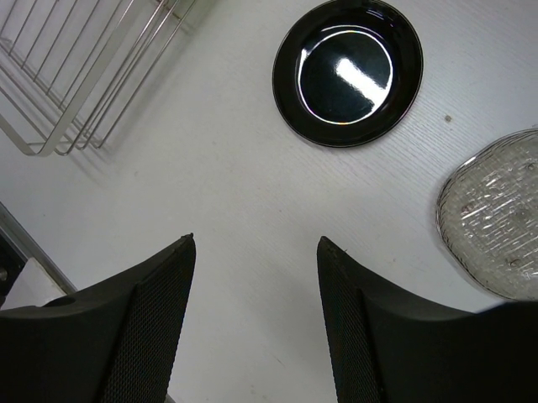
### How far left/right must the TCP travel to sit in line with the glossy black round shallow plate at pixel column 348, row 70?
Right: 3.5 inches.

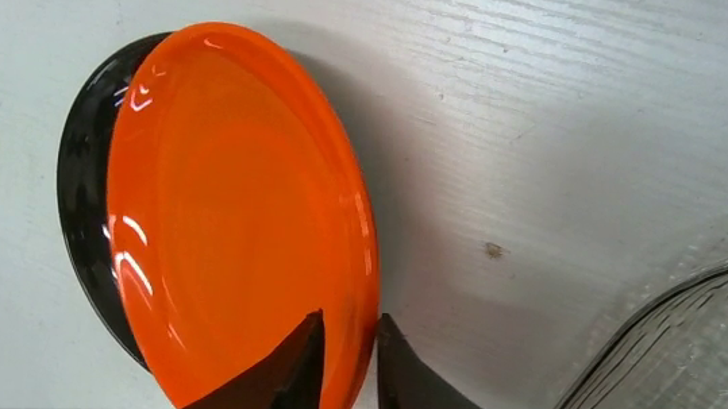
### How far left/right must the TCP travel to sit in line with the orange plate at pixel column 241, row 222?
Left: 1.7 inches.

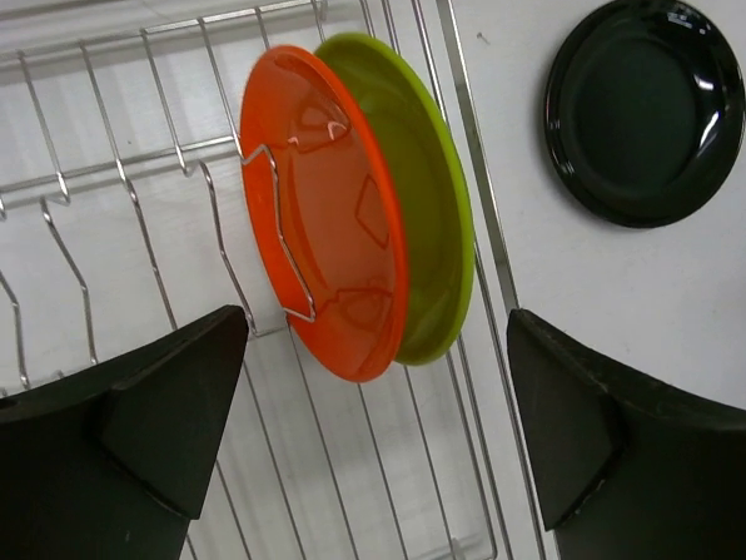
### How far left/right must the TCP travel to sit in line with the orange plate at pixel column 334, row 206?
Left: 0.8 inches.

